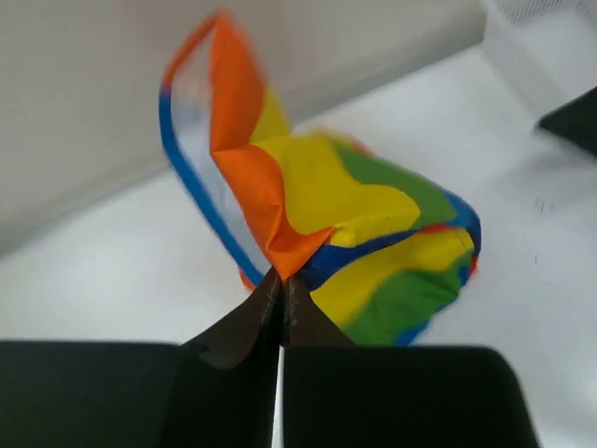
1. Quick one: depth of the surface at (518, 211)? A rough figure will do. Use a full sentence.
Relative to the camera, the surface at (518, 211) sits at a depth of 59 cm.
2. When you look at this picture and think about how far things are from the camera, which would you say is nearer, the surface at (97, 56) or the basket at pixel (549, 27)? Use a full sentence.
Between the surface at (97, 56) and the basket at pixel (549, 27), the lens is nearest to the surface at (97, 56).
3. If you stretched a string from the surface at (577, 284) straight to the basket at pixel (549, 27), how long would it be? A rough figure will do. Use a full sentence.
distance from the surface at (577, 284) to the basket at pixel (549, 27) is roughly 44 cm
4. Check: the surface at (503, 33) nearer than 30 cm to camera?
No
